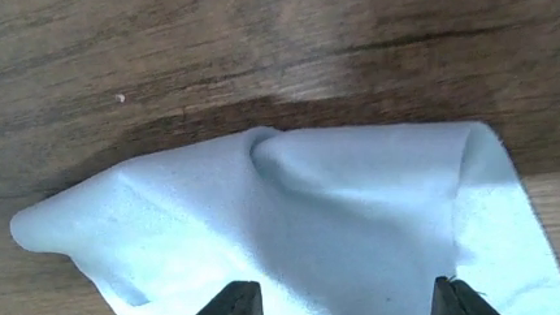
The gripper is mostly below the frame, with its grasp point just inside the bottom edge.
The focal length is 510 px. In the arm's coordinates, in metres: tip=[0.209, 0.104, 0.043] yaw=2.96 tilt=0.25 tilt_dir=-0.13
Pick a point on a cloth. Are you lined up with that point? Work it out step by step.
Cloth: at (347, 218)
Where the gripper would land: (368, 242)
Offset right in the picture ≈ -0.005 m
Offset up in the picture ≈ 0.004 m
Picture right, in the arm's axes = (cos(yaw), sin(yaw)) = (cos(2.96), sin(2.96)) = (-0.984, 0.181)
Picture up, in the arm's axes = (-sin(yaw), cos(yaw)) = (-0.181, -0.984)
Move = offset right × picture right + offset up × picture up = -0.005 × (-0.984, 0.181) + 0.004 × (-0.181, -0.984) = (0.004, -0.005) m
Target = tip + move = (0.209, 0.104) + (0.004, -0.005) = (0.213, 0.099) m
Length of the move = √(0.004² + (-0.005)²) = 0.006 m
Lined up (within 0.02 m)? 0.006 < 0.02, so yes
